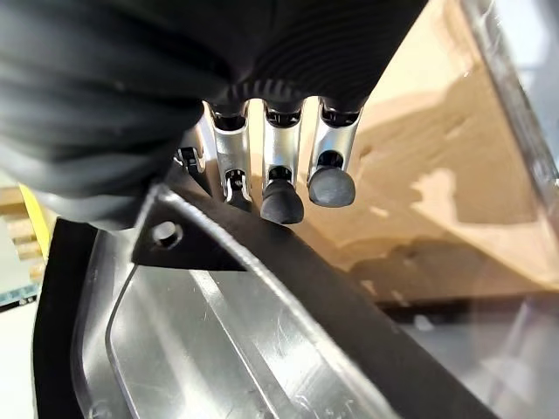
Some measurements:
In camera coordinates, the point at 316,62 has a depth of 68 mm.
The scene depth at the point at 258,259 is 68 mm.
The point at 161,256 lies at roughly 77 mm from the camera.
Of the point at 502,407 and the point at 149,205, the camera is farther from the point at 502,407.
Checking the point at 445,382 against the point at 333,122, the one with less depth is the point at 445,382.
